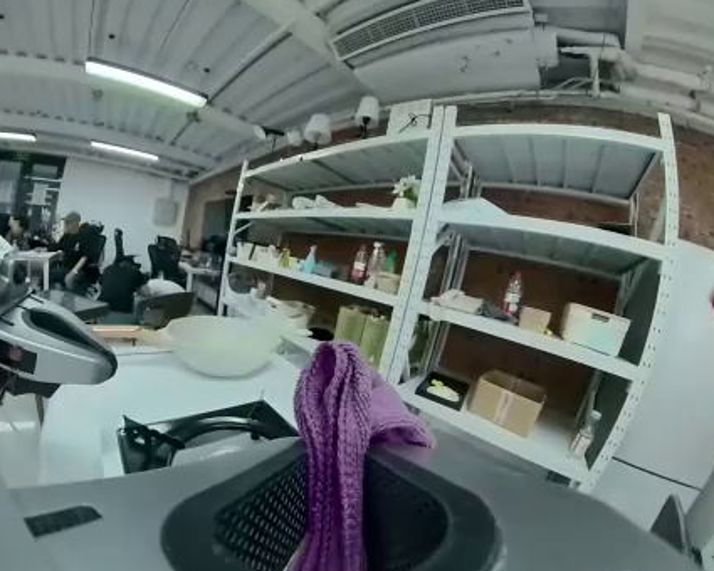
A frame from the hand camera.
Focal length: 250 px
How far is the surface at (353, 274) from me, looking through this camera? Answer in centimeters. approx. 144.6 cm
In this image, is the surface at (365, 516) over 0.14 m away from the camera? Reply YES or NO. NO
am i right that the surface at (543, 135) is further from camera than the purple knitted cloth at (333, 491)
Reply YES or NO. YES
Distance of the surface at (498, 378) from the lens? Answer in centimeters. approx. 118.8 cm
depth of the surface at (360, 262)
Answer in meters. approx. 1.436 m
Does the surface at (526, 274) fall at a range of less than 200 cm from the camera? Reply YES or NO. YES
